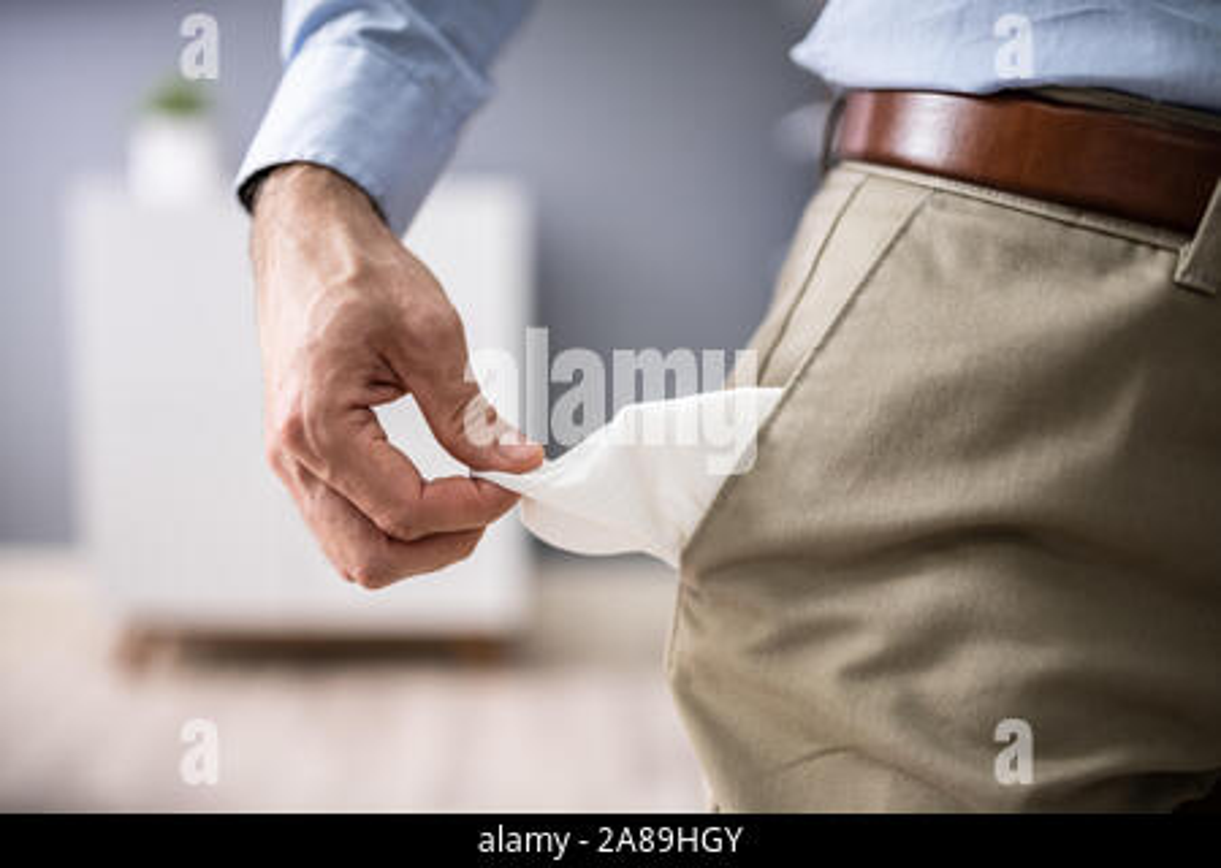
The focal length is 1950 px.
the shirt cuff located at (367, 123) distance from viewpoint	0.877 metres
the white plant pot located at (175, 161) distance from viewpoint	2.456 metres
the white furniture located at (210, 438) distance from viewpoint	2.399 metres
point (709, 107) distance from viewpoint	2.667 metres
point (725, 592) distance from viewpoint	0.815 metres
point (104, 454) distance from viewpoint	2.411 metres
